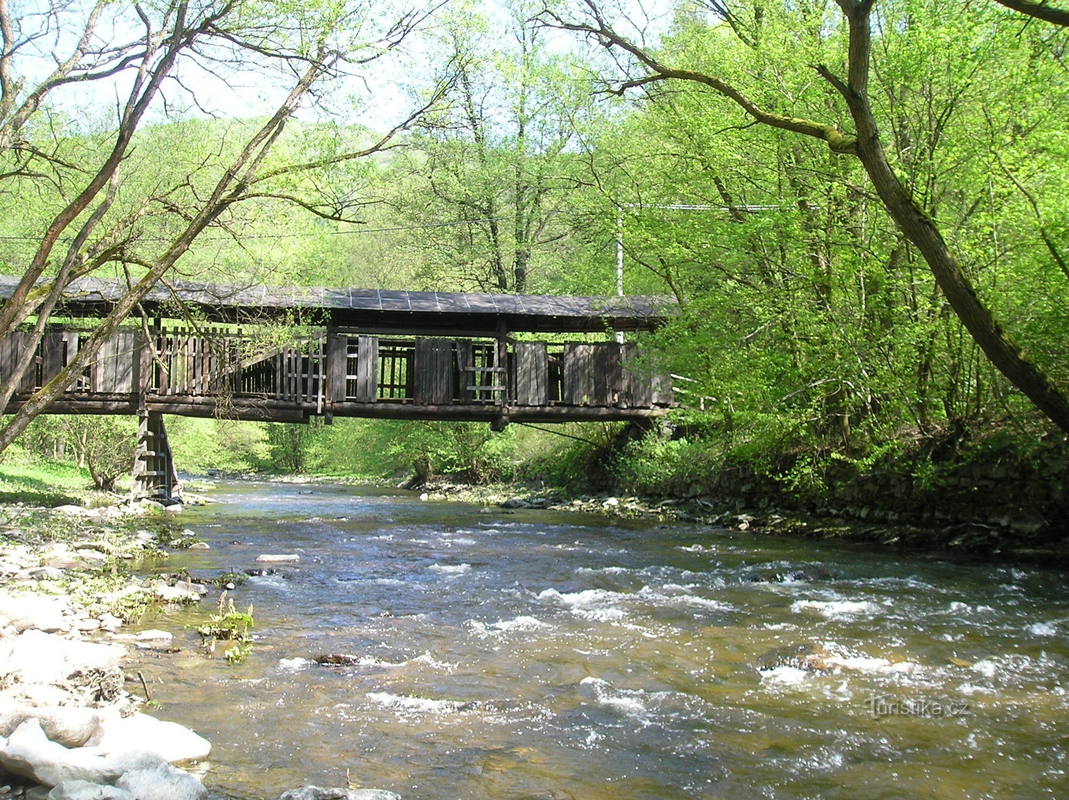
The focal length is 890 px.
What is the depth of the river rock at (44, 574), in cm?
779.3
